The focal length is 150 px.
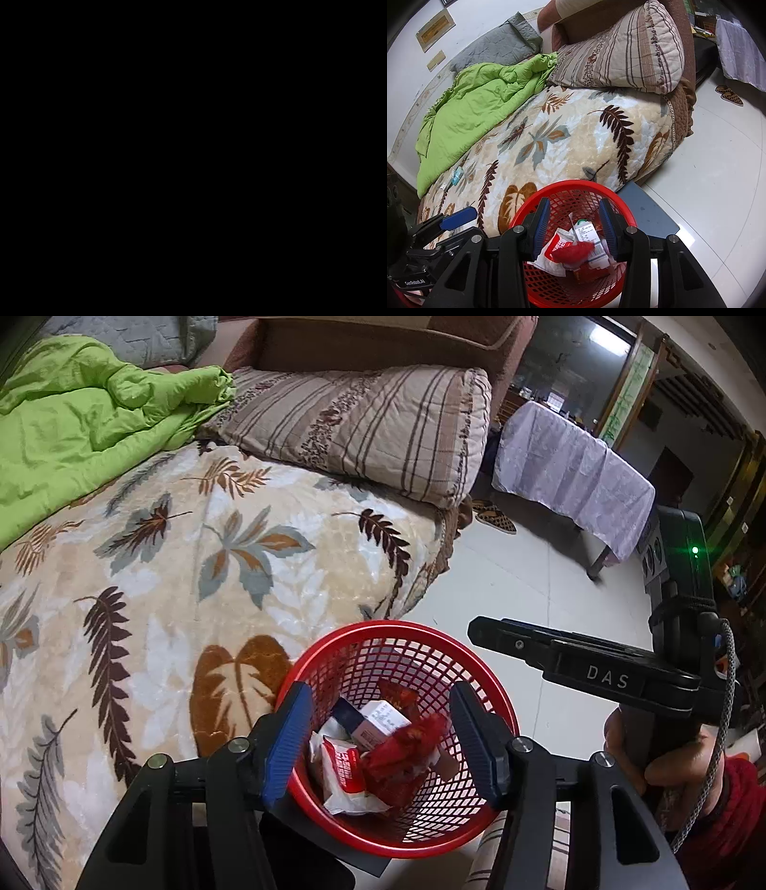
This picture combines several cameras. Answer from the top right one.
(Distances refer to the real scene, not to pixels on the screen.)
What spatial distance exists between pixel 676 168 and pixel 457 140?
3.806 feet

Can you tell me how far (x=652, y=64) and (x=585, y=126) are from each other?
21.6cm

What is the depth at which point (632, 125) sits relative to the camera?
0.28 m

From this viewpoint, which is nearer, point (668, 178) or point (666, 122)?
point (666, 122)

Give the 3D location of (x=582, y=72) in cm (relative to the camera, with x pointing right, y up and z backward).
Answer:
(3.1, 32.1, -43.6)

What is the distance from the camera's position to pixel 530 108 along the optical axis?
0.53 metres

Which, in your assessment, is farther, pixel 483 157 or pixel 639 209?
pixel 483 157

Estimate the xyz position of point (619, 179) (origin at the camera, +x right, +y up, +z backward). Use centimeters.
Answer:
(10.5, -3.6, -32.2)

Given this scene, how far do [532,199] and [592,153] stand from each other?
140 mm

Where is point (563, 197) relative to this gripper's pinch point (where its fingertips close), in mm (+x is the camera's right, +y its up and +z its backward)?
(-21, -23, -127)

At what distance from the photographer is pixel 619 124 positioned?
0.953 ft

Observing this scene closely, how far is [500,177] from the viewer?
0.33 metres

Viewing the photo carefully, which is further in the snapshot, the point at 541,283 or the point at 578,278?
the point at 578,278

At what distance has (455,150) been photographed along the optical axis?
0.60 m

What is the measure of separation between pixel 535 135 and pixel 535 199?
0.643ft

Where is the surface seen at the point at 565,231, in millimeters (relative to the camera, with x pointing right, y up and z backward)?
(-15, -138, -274)

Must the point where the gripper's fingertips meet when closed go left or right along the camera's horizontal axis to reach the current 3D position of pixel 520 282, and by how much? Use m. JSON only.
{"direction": "left", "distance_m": 0.023}

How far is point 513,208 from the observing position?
0.887ft

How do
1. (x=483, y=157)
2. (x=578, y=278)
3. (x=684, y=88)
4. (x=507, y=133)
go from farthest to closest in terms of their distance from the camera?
(x=507, y=133) > (x=483, y=157) > (x=684, y=88) > (x=578, y=278)

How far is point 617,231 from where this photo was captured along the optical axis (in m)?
0.07

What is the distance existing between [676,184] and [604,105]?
0.51 m

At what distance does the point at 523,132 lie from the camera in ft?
1.49

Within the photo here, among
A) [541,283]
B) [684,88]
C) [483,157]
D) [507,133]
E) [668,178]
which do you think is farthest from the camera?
[668,178]

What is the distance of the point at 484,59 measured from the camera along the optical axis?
628 millimetres

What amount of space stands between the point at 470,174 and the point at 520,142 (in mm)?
252

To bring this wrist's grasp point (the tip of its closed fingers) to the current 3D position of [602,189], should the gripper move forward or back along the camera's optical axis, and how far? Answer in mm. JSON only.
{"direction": "forward", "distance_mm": 74}

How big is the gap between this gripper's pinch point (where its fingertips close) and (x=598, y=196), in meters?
0.10
